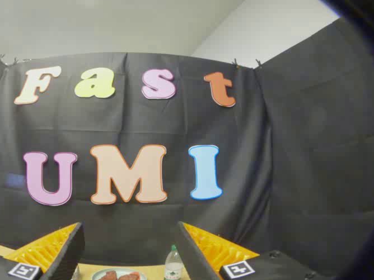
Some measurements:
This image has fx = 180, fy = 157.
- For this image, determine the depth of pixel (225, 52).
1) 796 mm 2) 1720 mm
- 2) 1720 mm
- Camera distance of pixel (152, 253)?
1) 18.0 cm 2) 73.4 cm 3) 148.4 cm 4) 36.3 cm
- 2) 73.4 cm
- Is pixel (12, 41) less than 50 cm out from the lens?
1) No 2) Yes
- 1) No
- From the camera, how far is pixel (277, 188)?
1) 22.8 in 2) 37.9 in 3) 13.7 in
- 2) 37.9 in
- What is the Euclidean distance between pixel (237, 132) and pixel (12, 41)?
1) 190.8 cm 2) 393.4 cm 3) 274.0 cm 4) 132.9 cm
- 3) 274.0 cm
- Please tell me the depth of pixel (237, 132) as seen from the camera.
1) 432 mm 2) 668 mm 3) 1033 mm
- 3) 1033 mm
